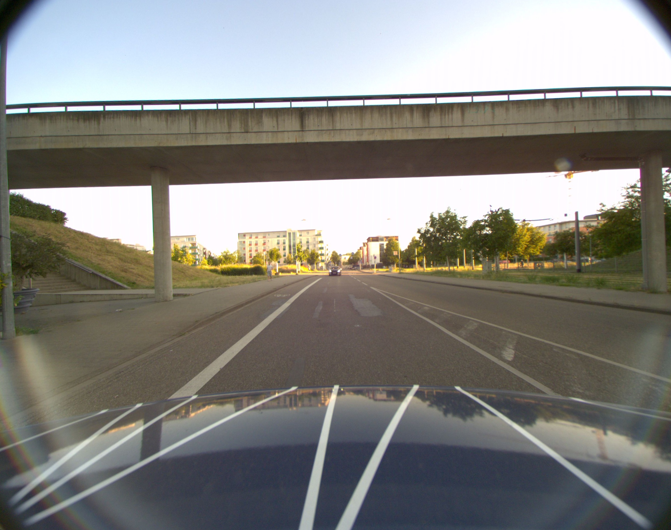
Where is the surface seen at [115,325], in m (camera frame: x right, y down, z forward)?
(-6.07, 1.58, 6.47)

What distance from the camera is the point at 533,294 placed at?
1113 cm

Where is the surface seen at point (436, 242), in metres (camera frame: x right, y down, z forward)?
(11.61, -2.90, 27.42)

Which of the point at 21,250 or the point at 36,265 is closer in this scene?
the point at 21,250

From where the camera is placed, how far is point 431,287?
1607 centimetres

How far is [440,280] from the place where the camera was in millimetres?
20777

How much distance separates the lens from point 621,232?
22779 mm

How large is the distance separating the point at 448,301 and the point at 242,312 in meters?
8.32

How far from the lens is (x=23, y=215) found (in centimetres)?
1762

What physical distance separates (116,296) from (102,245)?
1422 centimetres

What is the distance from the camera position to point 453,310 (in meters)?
8.15

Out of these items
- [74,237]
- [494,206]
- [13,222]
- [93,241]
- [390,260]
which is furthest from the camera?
[390,260]

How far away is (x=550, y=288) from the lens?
12.7 metres

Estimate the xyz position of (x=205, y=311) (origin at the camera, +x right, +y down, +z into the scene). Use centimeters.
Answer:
(-453, 150, 811)

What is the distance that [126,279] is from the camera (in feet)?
52.7

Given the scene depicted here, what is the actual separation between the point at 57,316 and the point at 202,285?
8.98m

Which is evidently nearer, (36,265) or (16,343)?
(16,343)

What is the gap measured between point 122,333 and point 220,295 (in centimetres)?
643

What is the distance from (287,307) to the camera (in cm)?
926

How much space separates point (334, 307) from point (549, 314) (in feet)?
22.8

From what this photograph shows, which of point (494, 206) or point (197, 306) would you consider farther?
point (494, 206)

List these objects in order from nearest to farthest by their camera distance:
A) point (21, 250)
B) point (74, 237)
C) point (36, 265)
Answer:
point (21, 250) → point (36, 265) → point (74, 237)

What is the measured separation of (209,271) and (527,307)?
32851 millimetres
